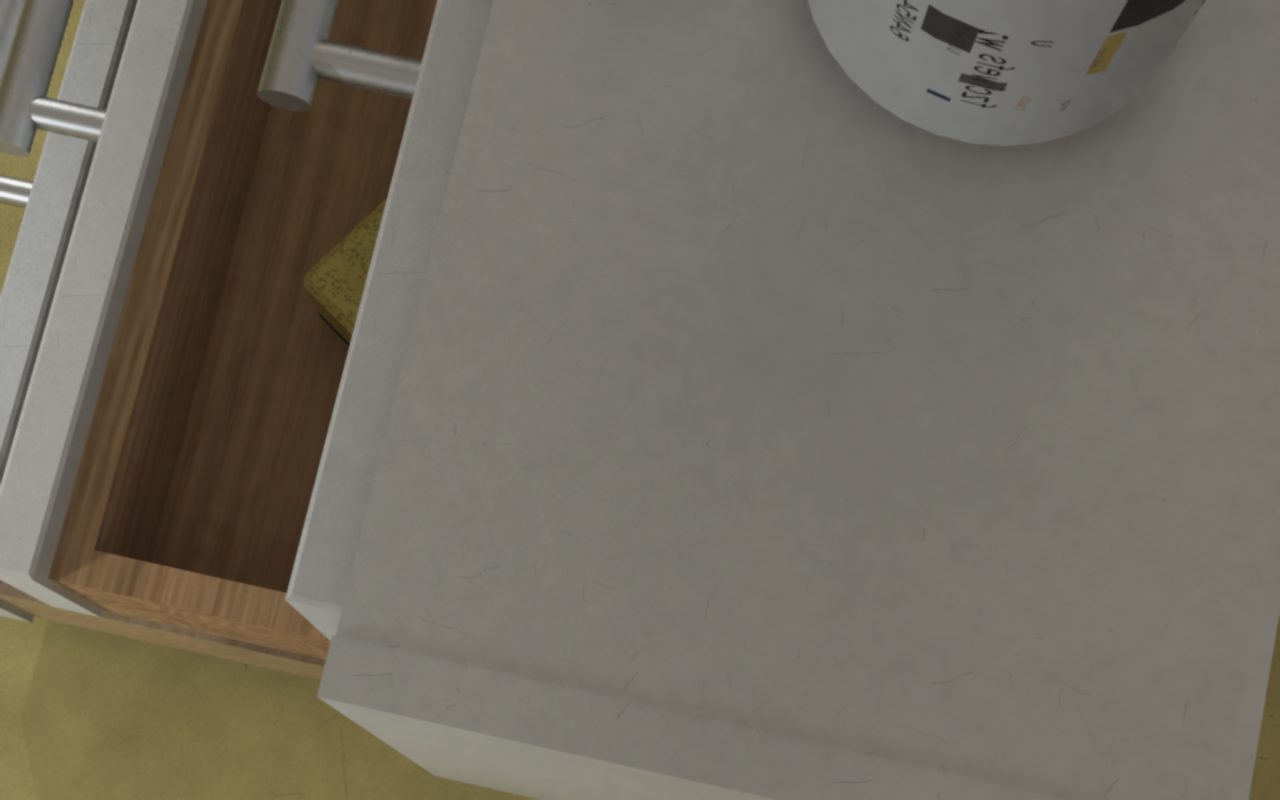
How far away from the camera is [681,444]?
40.2 cm

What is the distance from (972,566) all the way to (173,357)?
21.9 centimetres

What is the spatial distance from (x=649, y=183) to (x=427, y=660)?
9.1 cm

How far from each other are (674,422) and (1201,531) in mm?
91

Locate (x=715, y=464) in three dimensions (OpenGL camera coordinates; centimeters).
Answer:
(1.3, -1.1, -40.1)

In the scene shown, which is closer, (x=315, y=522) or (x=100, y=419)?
(x=315, y=522)

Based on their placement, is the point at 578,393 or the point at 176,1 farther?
the point at 176,1

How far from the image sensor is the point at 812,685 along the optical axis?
0.39 m

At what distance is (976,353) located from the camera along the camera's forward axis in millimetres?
405

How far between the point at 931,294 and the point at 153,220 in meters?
0.20

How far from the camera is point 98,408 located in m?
0.51

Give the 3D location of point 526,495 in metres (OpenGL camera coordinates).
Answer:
(-0.019, -0.016, -0.399)

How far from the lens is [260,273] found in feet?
1.88

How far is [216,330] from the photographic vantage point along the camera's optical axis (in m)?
0.57

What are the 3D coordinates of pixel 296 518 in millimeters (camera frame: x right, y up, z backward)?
(-82, -28, -561)

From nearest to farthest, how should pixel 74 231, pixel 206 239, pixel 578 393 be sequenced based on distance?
pixel 578 393 → pixel 74 231 → pixel 206 239

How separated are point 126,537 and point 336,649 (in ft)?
0.50

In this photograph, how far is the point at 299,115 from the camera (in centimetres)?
58.2

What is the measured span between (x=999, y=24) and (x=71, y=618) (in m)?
0.35

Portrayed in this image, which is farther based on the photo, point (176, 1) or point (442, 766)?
point (442, 766)

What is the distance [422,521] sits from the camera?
1.307 feet

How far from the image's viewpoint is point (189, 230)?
20.75 inches

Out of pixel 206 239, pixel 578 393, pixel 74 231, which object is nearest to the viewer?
pixel 578 393
